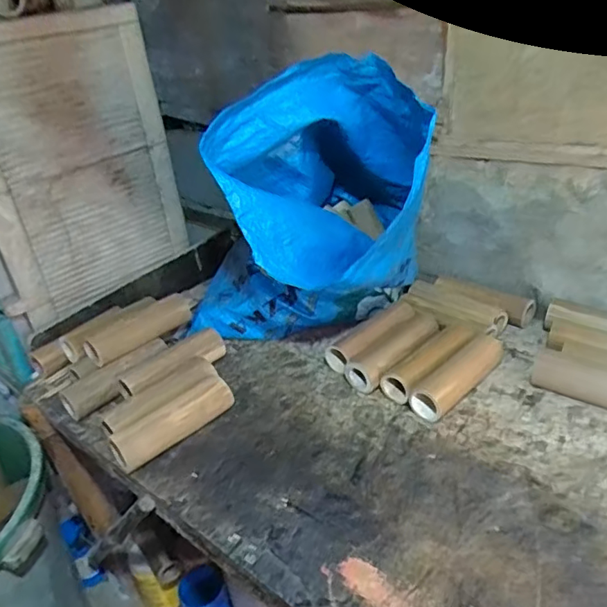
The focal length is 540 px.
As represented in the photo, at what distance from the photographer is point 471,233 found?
40.82 inches

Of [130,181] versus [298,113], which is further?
[130,181]

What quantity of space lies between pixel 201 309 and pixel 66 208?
0.987ft

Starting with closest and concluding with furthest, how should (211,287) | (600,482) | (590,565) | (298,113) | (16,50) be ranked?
(590,565) < (600,482) < (298,113) < (16,50) < (211,287)

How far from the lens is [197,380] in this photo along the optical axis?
83.0 centimetres

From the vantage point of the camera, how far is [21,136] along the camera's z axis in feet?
2.90

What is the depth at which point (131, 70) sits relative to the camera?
99.3cm

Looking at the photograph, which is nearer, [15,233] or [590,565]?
[590,565]

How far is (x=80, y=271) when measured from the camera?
1042mm

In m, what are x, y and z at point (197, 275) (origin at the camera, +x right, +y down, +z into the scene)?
(-0.237, -0.063, 1.214)

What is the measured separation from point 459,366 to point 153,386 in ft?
1.53

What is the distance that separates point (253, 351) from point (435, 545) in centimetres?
48.3

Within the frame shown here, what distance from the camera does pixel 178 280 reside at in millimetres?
1181

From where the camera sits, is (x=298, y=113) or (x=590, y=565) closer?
(x=590, y=565)

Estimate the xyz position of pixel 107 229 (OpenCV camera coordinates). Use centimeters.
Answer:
(-38.1, -14.3, 105.9)

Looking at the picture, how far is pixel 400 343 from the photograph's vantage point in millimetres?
880

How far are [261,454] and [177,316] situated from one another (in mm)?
337

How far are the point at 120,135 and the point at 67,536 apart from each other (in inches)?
34.67

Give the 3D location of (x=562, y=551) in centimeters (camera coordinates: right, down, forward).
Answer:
(27.7, 26.4, 58.1)

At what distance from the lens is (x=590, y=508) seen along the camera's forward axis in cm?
62.2

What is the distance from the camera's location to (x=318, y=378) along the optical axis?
890 millimetres

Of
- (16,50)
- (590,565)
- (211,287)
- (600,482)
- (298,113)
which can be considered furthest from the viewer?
(211,287)

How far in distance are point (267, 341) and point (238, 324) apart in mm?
63
